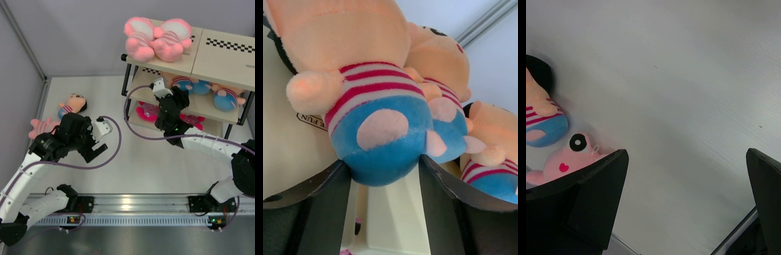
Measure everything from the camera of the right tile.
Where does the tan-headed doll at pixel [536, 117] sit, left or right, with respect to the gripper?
left
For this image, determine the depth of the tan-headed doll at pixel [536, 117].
343 millimeters
